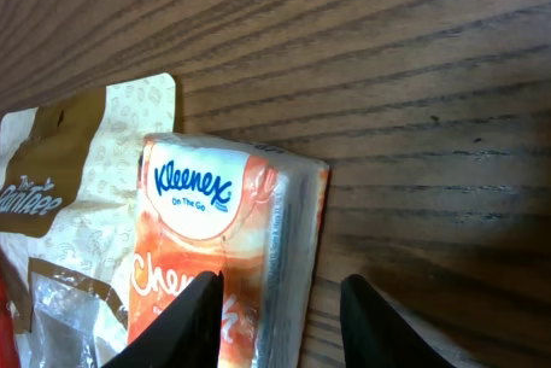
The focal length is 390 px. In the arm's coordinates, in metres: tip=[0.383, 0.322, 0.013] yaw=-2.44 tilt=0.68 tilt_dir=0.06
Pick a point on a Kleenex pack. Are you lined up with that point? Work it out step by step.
Kleenex pack: at (218, 217)
Going straight down, the gripper lands at: (292, 287)
Error right in the picture ≈ -0.019 m
Error up in the picture ≈ 0.016 m
Picture right, in the arm's axes = (cos(yaw), sin(yaw)) = (cos(-2.44), sin(-2.44)) = (-0.764, -0.645)
Picture up, in the arm's axes = (-sin(yaw), cos(yaw)) = (0.645, -0.764)
Move = error right × picture right + error up × picture up = -0.019 × (-0.764, -0.645) + 0.016 × (0.645, -0.764) = (0.025, 0.000) m
Target = tip + move = (0.383, 0.322) + (0.025, 0.000) = (0.408, 0.322) m
Length of the move = √(0.025² + 0.000²) = 0.025 m
Lined up (within 0.02 m)? 0.025 ≥ 0.02, so no
